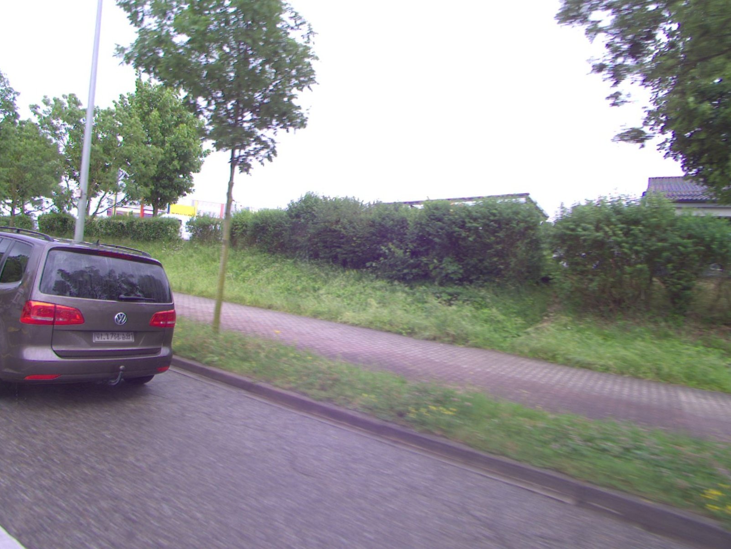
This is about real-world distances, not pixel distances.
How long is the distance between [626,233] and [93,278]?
41.1 ft

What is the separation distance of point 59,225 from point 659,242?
3587cm

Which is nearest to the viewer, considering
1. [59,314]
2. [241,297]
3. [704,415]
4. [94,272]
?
[59,314]

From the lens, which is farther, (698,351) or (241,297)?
(241,297)

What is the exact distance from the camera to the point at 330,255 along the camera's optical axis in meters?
18.3

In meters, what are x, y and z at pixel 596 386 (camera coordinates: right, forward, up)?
(4.14, 8.01, -1.93)

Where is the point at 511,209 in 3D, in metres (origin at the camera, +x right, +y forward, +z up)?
(4.46, 13.89, 1.92)

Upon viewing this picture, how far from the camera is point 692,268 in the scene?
11727 millimetres

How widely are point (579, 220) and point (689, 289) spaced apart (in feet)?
11.0

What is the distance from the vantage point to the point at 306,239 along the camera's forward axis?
1904 centimetres

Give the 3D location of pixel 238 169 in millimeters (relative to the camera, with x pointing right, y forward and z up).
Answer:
(-2228, 7968, 1757)

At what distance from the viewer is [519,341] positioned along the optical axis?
10670mm

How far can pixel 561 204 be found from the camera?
1303cm

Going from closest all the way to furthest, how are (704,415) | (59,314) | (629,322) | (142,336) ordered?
(59,314) → (142,336) → (704,415) → (629,322)

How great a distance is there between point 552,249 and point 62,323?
12550 mm

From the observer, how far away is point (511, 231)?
13695mm

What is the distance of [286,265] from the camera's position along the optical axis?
19453mm

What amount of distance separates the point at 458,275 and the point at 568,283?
10.9 feet

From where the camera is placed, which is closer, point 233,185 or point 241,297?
point 233,185

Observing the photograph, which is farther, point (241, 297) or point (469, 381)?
point (241, 297)

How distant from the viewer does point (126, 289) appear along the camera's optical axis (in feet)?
17.3

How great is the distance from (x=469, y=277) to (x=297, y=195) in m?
8.21

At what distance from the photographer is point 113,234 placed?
2863cm
